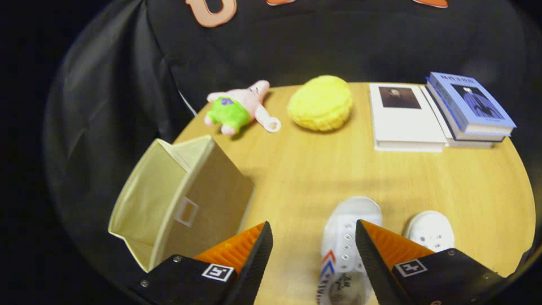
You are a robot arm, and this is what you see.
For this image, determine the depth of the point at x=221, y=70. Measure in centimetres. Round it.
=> Approx. 85 cm
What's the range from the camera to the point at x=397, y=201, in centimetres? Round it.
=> Approx. 25 cm
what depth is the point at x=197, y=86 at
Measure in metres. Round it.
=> Approx. 0.99 m
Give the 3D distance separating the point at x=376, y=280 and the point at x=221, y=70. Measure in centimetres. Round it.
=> Approx. 102 cm
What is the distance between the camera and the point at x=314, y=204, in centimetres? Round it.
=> Approx. 31 cm
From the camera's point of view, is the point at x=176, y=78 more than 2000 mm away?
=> No
